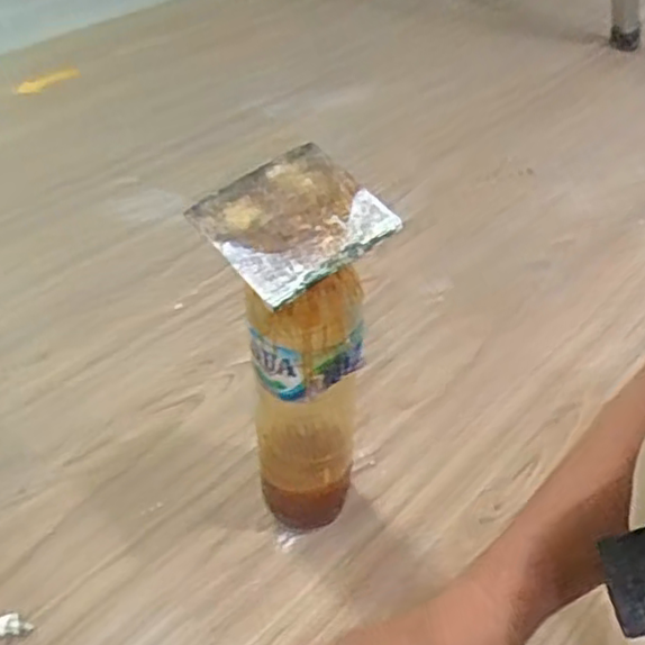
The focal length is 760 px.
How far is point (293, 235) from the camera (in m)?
0.486
